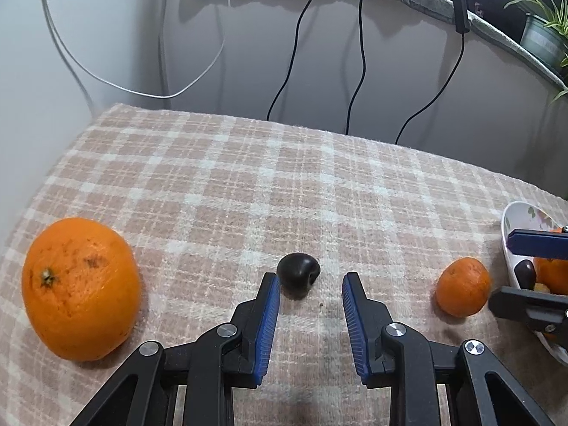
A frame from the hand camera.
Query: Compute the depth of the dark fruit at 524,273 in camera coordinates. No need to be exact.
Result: The camera is 16 cm from the dark fruit at 524,273.
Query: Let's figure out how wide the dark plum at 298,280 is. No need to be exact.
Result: It's about 2 cm across.
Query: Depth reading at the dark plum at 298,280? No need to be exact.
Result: It's 14 cm away.
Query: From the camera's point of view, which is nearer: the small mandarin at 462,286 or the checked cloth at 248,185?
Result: The small mandarin is nearer the lens.
